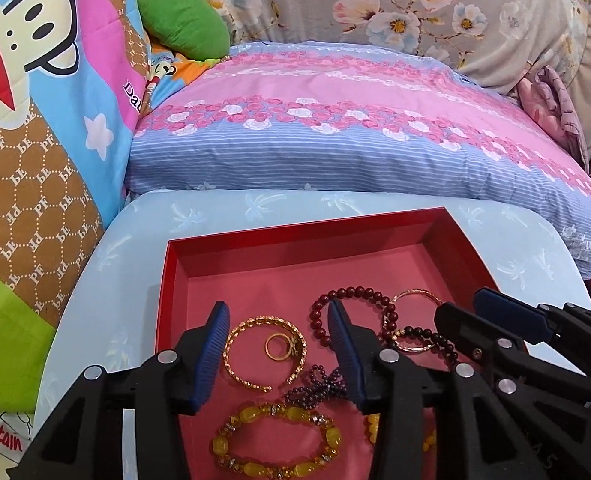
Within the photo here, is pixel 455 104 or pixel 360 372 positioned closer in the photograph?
pixel 360 372

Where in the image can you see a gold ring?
(278, 347)

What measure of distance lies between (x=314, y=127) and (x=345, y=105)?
0.116 meters

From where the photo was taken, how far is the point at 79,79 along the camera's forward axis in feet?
0.614

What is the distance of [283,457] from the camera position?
0.414 feet

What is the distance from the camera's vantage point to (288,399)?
14.8 centimetres

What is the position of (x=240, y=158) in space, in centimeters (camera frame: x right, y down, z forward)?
(-6.8, -10.3, 31.7)

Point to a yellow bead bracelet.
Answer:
[277,441]

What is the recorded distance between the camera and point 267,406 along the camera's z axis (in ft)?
0.481

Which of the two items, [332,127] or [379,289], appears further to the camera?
[332,127]

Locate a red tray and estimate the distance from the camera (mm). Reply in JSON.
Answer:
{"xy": [302, 237], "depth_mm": 204}

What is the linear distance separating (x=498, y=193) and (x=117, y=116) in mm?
575

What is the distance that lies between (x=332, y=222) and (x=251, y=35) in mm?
983

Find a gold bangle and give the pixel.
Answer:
(241,366)

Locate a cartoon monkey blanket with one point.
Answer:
(20,87)

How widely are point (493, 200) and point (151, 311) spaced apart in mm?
477

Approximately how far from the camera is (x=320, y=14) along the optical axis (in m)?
0.702

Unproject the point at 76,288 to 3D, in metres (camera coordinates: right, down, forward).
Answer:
(-0.220, 0.050, 0.196)

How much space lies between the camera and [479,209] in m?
0.289

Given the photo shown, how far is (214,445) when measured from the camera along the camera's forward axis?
0.124 meters

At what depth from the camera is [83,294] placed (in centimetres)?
19.3

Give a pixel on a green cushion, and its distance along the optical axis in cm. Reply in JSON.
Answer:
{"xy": [183, 23], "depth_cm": 47.3}
